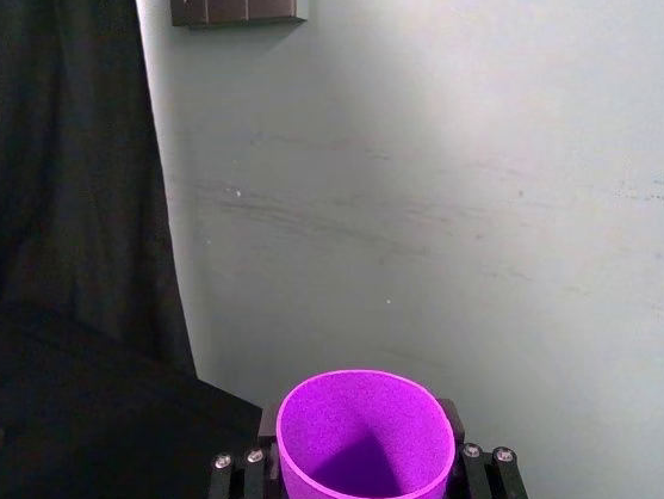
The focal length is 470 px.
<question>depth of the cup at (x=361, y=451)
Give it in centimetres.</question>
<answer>16.3 cm</answer>
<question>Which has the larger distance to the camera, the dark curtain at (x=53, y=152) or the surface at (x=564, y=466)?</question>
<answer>The dark curtain at (x=53, y=152)</answer>
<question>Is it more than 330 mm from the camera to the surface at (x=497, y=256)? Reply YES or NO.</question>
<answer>YES</answer>
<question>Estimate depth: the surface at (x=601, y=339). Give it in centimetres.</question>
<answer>63.3 cm</answer>
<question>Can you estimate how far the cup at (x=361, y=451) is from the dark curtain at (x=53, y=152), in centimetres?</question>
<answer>87.1 cm</answer>
